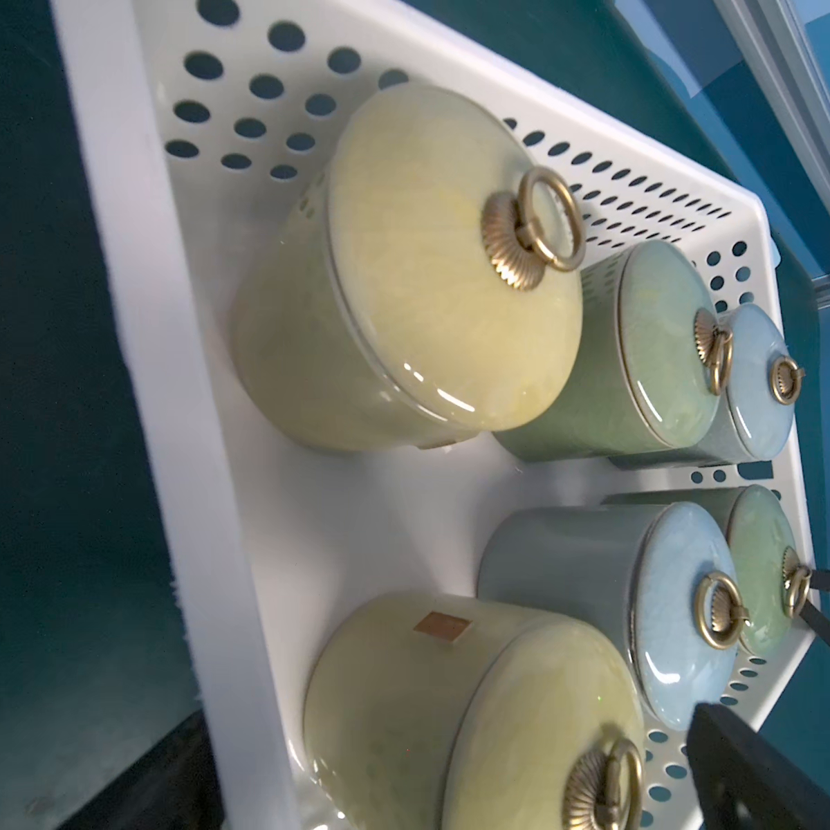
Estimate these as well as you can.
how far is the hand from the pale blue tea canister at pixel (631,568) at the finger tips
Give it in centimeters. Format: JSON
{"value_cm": 8.6}
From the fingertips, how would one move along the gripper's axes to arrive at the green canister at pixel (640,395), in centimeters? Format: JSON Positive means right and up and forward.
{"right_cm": 6.1, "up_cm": 2.9, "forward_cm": 9.2}
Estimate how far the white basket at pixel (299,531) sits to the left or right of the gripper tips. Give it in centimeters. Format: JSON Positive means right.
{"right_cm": -5.9}
